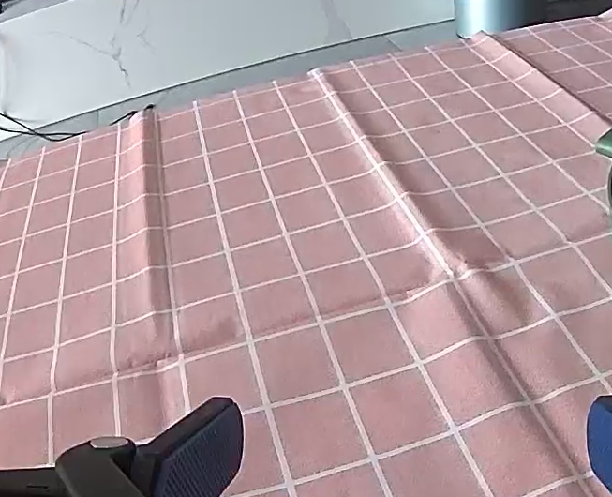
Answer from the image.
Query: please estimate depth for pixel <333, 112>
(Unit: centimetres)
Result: 58.4 cm
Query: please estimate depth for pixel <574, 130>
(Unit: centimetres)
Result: 49.7 cm
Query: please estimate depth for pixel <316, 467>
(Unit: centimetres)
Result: 30.2 cm
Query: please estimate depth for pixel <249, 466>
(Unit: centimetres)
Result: 30.9 cm
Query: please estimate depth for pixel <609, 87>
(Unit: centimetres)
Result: 54.8 cm
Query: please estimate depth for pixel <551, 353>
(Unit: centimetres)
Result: 32.7 cm
